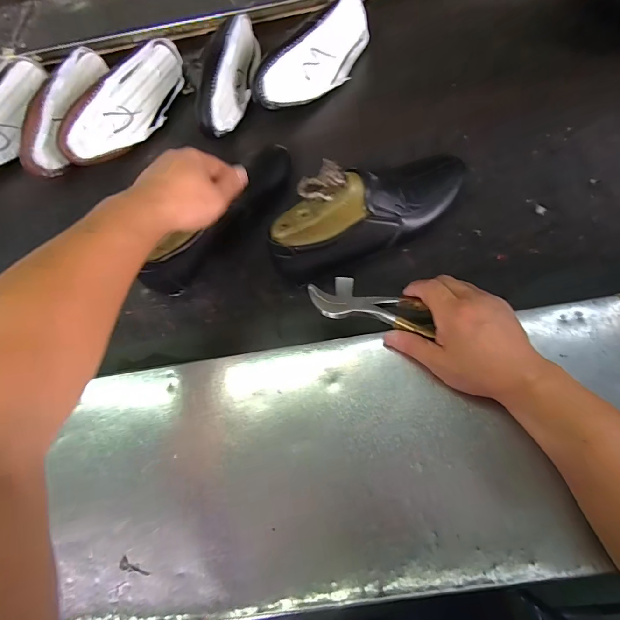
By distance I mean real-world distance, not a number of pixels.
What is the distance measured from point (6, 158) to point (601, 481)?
2.970ft

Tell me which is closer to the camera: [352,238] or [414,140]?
[352,238]

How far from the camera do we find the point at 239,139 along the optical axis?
592 mm

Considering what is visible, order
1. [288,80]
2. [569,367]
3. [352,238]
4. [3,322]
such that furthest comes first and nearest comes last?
[288,80] > [352,238] > [569,367] > [3,322]

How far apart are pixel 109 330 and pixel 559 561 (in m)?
0.394

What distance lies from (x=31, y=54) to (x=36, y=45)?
52 millimetres

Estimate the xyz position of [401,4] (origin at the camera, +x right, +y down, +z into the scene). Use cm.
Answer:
(17.6, -58.8, 68.5)

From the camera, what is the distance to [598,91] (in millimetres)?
526

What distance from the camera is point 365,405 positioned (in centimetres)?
34.4

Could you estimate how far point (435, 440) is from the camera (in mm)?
326

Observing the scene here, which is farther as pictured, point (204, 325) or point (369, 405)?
point (204, 325)

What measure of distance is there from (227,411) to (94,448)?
0.447 feet

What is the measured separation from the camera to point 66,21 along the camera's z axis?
768 mm

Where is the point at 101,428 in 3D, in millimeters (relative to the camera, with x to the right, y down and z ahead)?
(-211, 120, 360)

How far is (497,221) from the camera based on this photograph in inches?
17.94

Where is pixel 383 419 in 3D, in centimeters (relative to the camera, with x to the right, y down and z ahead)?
(7.0, 10.4, 33.8)

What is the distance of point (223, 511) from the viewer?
323 mm

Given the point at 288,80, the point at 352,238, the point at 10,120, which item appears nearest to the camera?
the point at 352,238

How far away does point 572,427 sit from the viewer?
0.271 meters

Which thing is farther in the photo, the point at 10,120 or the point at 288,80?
the point at 10,120

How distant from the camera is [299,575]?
296mm

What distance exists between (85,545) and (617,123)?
0.799m

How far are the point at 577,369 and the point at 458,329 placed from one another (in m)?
0.138
